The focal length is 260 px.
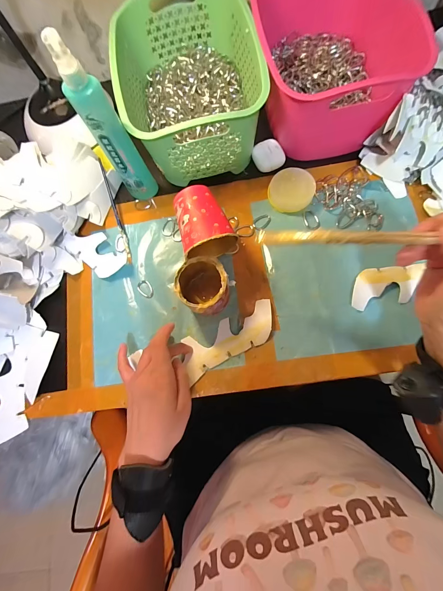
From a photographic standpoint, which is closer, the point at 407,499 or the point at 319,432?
the point at 407,499

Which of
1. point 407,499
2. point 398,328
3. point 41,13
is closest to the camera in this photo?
point 407,499

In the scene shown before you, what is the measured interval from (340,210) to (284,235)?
0.197 meters

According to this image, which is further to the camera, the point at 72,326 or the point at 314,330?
the point at 72,326

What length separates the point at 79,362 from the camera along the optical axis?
390 mm

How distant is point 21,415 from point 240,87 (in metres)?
0.600

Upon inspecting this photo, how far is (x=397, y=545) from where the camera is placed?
7.40 inches

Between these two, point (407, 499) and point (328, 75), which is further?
point (328, 75)

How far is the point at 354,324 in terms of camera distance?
0.360 meters

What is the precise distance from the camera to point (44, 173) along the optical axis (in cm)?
35.9

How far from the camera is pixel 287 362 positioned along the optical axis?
0.361m

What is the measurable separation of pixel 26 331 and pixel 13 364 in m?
0.053

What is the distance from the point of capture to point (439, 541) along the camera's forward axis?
0.185m

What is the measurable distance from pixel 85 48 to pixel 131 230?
31.5cm

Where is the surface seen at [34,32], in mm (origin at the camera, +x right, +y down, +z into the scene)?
(-285, -400, 401)

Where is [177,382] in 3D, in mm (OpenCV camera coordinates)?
(-52, 101, 305)

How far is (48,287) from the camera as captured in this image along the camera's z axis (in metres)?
0.417

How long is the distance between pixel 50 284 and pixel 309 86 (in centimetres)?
52.1

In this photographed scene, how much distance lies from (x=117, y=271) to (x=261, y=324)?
0.235 metres

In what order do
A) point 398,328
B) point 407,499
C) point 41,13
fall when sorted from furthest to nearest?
1. point 41,13
2. point 398,328
3. point 407,499

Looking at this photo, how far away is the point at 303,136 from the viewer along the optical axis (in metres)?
0.386

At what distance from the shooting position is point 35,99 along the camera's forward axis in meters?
0.443

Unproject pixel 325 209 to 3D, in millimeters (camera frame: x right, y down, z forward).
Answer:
(159, -132, 404)
